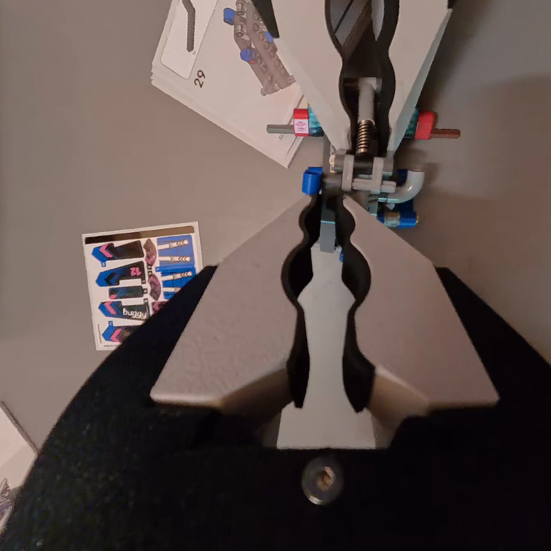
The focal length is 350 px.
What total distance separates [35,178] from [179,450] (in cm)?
26.4

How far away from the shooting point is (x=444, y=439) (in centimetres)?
5.9

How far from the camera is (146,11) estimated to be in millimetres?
216

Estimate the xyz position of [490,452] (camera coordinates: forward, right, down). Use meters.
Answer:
(0.056, 0.035, 0.028)

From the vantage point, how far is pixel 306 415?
22.4cm

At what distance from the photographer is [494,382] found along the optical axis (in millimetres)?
65

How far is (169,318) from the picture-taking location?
8.7cm

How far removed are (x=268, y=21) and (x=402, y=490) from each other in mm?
140

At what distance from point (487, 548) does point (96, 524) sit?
50 millimetres

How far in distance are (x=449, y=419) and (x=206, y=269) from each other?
0.07 m

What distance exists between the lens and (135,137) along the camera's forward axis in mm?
232

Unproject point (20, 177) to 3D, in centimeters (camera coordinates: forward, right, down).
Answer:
(26.4, -17.2, -7.0)

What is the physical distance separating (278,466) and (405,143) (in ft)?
0.58

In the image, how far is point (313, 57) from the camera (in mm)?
124

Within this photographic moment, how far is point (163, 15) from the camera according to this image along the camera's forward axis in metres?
0.21

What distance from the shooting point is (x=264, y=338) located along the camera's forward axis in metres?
0.08

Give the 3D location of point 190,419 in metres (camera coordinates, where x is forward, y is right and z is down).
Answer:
(0.067, -0.014, 0.024)
